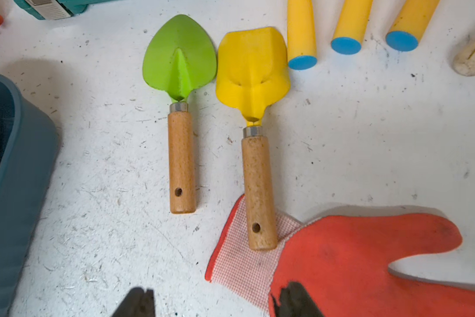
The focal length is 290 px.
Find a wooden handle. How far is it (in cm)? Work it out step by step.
Location: (180, 123)
Opposite edges: (180, 102), (183, 213)
Size in the image = √((183 − 180)² + (213 − 102)²) = 111 px
Physical size ≈ 8.7 cm
Depth = focal length × physical size / size in the image = 290 × 8.7 / 111 = 22.7 cm
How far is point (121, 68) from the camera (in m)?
0.313
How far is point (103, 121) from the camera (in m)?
0.298
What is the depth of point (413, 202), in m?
0.222
